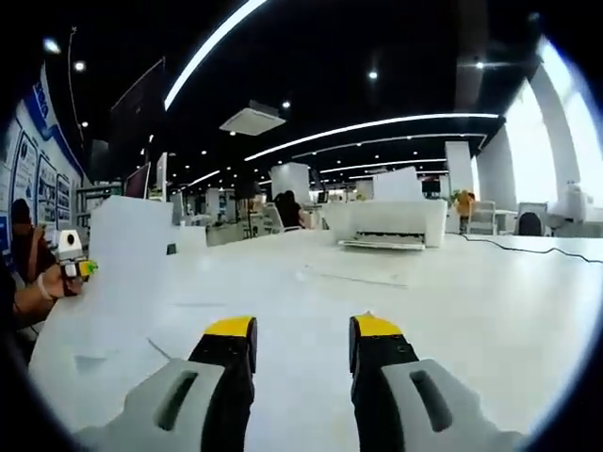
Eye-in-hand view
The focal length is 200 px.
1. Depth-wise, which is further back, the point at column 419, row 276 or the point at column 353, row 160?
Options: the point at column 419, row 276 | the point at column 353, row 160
the point at column 353, row 160
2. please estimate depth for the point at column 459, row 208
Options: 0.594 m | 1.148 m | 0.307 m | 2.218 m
2.218 m
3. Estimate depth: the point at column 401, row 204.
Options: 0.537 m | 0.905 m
0.537 m
